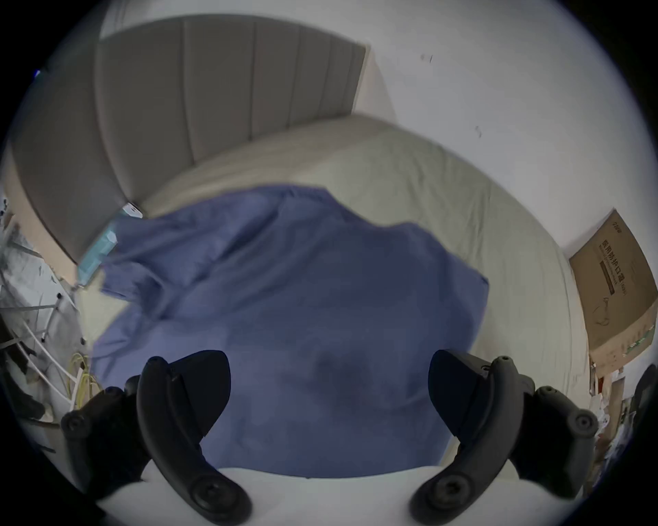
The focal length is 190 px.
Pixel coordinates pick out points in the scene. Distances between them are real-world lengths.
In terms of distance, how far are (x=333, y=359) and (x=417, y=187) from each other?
0.345 meters

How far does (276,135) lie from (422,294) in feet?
1.537

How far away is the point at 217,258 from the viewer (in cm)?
19.1

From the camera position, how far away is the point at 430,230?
27.0 centimetres

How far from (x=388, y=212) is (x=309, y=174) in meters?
0.145

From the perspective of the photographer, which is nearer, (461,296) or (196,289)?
(196,289)

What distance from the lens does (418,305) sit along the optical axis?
0.639ft

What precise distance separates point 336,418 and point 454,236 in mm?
303

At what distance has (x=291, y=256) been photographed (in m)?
0.207

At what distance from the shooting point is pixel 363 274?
8.19 inches

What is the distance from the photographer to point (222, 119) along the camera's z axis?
0.943ft

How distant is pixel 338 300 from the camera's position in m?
0.186

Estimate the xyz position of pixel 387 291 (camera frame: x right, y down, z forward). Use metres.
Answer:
(0.062, 0.029, 0.200)

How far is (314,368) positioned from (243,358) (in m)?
0.060

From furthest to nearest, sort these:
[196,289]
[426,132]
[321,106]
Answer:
1. [426,132]
2. [321,106]
3. [196,289]

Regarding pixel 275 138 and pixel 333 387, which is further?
pixel 275 138

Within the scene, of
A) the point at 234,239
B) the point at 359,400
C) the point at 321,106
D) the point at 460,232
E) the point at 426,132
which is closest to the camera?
the point at 359,400

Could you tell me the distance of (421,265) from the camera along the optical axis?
22.8 centimetres

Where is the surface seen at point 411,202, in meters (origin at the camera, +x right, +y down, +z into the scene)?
(0.140, -0.105, 0.304)

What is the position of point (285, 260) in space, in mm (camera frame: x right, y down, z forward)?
(-46, -4, 204)

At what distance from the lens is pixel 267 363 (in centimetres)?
14.2

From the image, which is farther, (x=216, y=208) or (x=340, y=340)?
(x=216, y=208)
